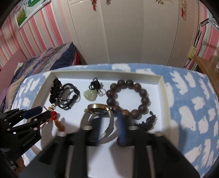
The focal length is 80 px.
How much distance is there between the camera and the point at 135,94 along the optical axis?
18.7 cm

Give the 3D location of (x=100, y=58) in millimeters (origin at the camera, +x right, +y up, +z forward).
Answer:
(-116, 390, 999)

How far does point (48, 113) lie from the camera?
0.138m

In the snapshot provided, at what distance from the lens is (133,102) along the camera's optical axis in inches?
6.96

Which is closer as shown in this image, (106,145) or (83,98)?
(106,145)

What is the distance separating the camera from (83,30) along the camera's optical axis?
69.2cm

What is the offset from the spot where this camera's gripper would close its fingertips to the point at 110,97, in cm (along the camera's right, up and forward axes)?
(0.0, 2.1, 4.2)

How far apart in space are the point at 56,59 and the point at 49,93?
2.494 feet

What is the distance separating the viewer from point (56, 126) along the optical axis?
15.9cm

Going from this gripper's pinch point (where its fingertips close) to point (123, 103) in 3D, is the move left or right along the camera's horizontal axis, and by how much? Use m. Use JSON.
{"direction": "right", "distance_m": 0.029}

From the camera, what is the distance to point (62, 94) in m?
0.205

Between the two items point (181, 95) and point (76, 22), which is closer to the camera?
point (181, 95)

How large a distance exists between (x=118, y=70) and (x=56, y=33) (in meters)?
1.753

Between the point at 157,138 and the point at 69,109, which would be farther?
the point at 69,109

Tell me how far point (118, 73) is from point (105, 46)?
80.6cm

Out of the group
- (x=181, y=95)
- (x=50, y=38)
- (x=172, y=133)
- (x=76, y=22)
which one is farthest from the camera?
(x=50, y=38)

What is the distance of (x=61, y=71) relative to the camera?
0.221 m

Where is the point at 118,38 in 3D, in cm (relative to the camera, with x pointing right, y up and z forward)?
(9.8, 54.6, 76.1)

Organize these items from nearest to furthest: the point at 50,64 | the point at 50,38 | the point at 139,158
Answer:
the point at 139,158, the point at 50,64, the point at 50,38

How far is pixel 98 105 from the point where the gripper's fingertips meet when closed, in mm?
23

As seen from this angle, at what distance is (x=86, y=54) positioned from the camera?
37.71 inches

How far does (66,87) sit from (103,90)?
0.360ft

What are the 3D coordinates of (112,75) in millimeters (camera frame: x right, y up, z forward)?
(7, 34, 201)

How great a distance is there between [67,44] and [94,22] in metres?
0.690

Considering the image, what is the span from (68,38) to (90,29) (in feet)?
2.985

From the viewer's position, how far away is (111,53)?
3.028 feet

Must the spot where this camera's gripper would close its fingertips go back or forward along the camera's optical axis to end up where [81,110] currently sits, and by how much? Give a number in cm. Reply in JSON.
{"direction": "forward", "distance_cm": 4.9}
